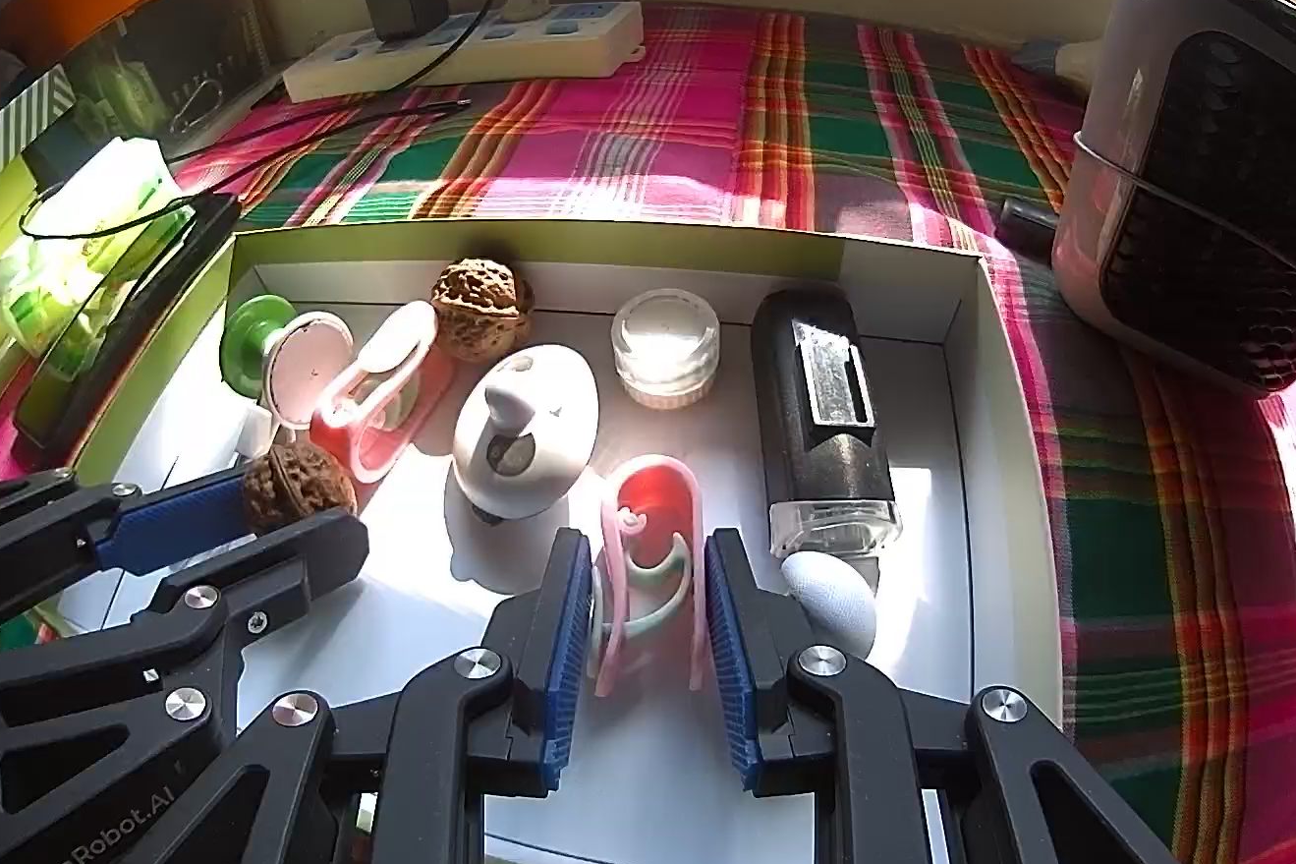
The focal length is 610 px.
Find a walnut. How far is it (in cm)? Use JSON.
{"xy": [478, 297], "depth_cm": 15.2}
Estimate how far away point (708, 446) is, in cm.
14.8
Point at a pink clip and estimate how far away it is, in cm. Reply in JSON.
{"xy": [369, 412], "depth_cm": 14.0}
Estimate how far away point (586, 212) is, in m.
0.214
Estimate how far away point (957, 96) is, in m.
0.274
